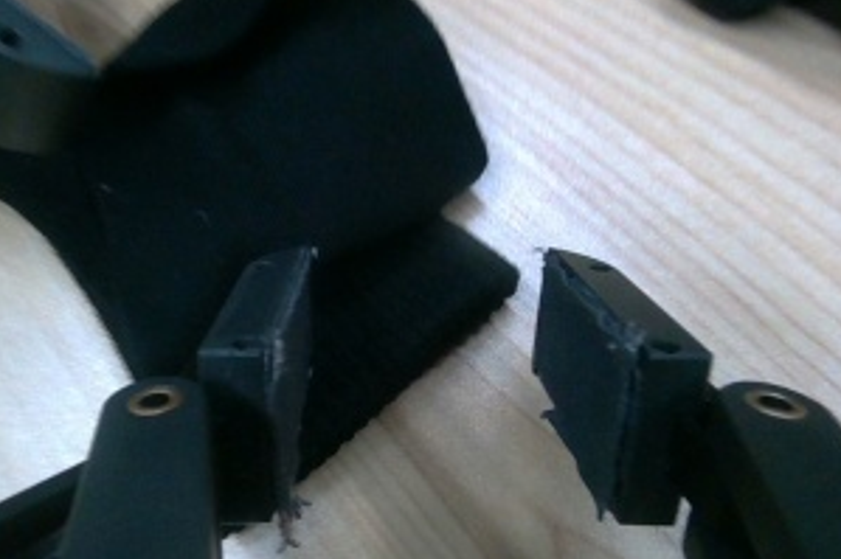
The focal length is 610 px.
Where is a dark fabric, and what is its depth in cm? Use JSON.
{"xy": [277, 136], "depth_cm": 11.8}
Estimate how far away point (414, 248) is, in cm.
10.6
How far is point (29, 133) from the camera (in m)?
0.082
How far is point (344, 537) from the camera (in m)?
0.108
